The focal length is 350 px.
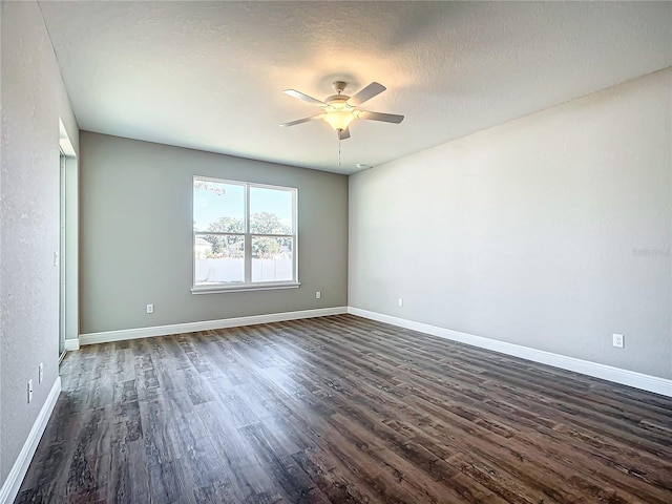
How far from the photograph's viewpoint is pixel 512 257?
4.11 metres

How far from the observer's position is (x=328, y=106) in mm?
3113

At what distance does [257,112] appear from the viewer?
3.84 metres

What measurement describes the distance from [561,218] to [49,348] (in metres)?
4.68

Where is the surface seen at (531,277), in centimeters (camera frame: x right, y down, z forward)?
(216, 28, 392)

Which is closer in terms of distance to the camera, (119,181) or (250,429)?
(250,429)

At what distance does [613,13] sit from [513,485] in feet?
9.44

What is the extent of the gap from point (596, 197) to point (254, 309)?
4.80 metres

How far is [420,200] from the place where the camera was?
17.5 ft

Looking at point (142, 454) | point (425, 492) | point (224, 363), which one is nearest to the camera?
point (425, 492)

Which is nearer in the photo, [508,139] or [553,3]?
[553,3]

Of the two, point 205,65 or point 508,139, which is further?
point 508,139

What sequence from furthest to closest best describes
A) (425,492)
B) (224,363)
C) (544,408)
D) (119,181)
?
1. (119,181)
2. (224,363)
3. (544,408)
4. (425,492)

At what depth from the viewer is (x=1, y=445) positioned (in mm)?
1584

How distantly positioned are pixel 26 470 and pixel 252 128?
368cm

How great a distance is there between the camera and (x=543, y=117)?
3.79m

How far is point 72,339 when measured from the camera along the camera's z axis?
4293mm

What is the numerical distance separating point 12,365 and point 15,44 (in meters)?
1.62

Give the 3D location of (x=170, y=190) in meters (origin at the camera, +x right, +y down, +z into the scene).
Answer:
(-2.38, -0.89, 5.12)

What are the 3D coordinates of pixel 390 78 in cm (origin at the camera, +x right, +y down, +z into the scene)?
(47, -151, 309)

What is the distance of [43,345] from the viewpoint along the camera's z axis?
2.43 metres

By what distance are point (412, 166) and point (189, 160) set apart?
3353 mm

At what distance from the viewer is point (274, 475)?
1.89m
